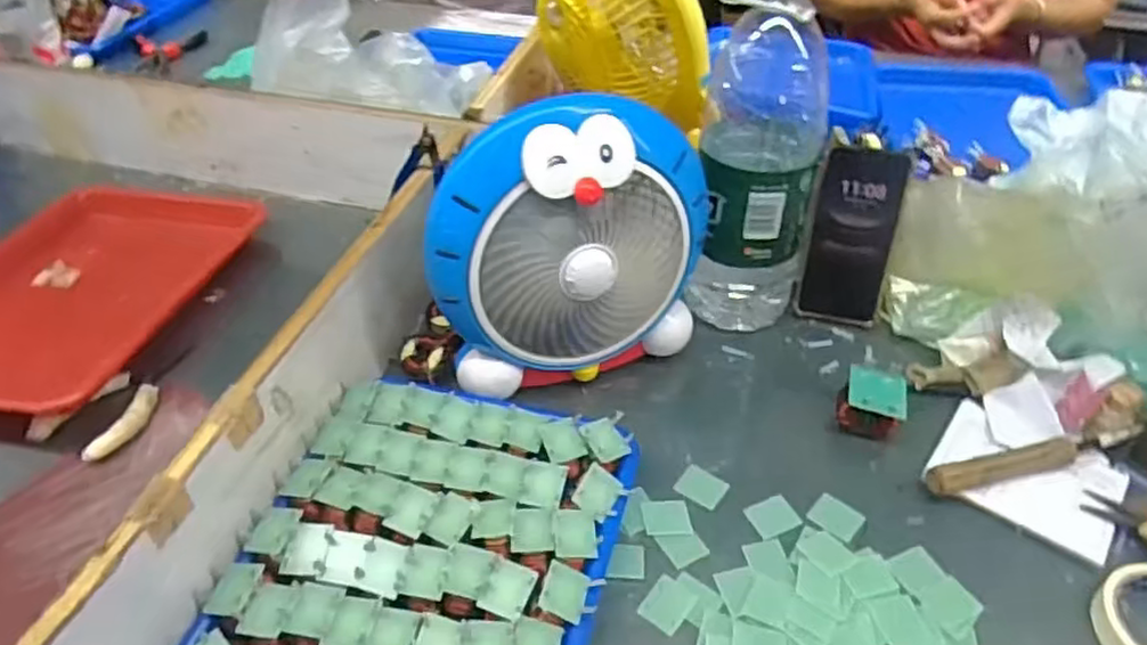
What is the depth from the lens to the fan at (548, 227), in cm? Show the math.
Edge pixels: (584, 92), (584, 378)
Real size across the line of sight ≈ 23.4 cm
Apparent size = 378 − 92 = 286 px
Focal length ≈ 770 px
Depth = focal length × real size / apparent size = 770 × 23.4 / 286 = 63.0 cm
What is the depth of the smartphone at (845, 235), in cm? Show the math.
Edge pixels: (871, 148), (829, 321)
Real size across the line of sight ≈ 16.9 cm
Apparent size = √((871 − 829)² + (321 − 148)²) = 178 px
Depth = focal length × real size / apparent size = 770 × 16.9 / 178 = 73.1 cm
